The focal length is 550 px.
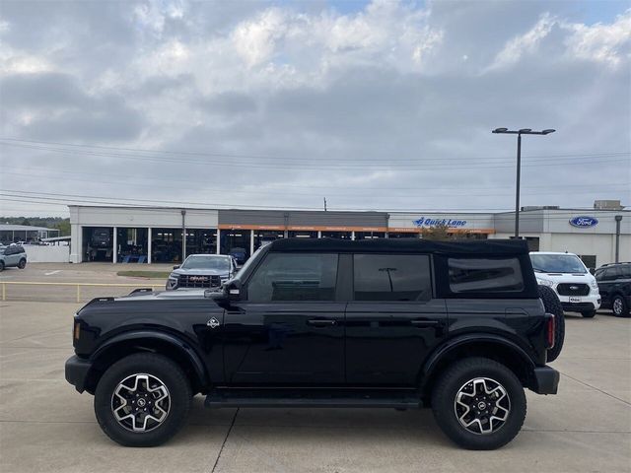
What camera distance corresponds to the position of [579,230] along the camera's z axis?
43469 millimetres

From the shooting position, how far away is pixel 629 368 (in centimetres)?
884

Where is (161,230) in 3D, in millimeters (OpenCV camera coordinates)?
(-15023, -624, 53438)

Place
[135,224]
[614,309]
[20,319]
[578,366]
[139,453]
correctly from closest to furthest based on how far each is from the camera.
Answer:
[139,453] → [578,366] → [20,319] → [614,309] → [135,224]

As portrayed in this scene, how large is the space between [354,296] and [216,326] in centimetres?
130

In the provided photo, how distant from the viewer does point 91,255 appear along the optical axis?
53.2 meters

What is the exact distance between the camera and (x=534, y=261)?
17.2 m

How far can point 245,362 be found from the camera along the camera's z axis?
16.4 feet

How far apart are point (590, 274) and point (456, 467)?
13826 millimetres

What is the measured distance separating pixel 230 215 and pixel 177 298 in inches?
1914

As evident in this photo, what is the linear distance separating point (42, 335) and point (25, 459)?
7.16 metres

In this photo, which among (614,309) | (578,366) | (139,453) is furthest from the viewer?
(614,309)

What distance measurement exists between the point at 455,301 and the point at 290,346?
1.58 meters

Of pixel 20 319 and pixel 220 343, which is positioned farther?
pixel 20 319

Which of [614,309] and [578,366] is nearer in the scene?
[578,366]

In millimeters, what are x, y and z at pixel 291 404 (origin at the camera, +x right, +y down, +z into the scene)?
(-216, 1506, 4918)

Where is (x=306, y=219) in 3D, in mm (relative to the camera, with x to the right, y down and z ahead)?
(-888, -1636, 52031)

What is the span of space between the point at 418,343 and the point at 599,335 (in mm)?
9538

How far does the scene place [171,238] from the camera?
54.3 m

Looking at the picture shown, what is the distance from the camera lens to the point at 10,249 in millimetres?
38688

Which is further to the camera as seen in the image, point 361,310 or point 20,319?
point 20,319

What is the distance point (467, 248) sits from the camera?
5.24 metres

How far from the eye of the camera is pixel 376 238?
5320mm
